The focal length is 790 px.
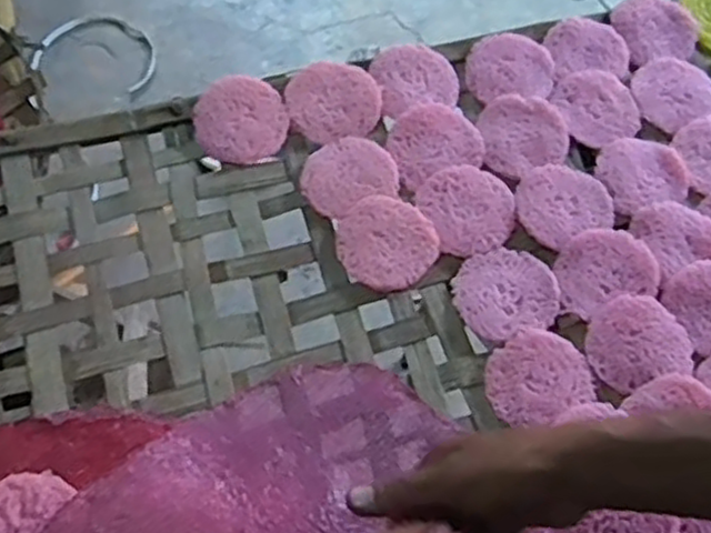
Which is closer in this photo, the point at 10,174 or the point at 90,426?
the point at 90,426

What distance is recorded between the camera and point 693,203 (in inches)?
24.65

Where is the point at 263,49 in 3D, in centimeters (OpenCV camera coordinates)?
(-22.1, -53.3, 197.4)

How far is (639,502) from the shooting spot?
0.416m

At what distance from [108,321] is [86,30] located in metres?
1.622

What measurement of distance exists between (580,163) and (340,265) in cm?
22.6

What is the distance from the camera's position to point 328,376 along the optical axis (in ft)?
1.881

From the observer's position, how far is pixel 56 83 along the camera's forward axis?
6.242 feet

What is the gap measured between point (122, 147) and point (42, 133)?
65 mm

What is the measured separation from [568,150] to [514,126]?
0.049 metres

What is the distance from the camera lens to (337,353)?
0.586 meters

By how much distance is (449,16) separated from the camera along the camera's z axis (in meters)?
2.003

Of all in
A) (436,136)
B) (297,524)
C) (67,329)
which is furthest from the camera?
(436,136)

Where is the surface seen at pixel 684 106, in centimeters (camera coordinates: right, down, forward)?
(28.9, -14.1, 67.1)

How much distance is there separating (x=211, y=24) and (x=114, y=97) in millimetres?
308

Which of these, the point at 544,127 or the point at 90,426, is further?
the point at 544,127

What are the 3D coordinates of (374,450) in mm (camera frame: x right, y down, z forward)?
(14, 129, 549)

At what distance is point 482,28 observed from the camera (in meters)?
2.006

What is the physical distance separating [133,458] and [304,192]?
242mm

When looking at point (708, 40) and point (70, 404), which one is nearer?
point (70, 404)

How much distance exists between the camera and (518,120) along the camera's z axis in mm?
658

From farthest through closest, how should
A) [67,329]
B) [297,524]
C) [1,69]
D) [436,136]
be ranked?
[1,69] > [436,136] > [67,329] > [297,524]

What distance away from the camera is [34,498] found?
1.672 ft
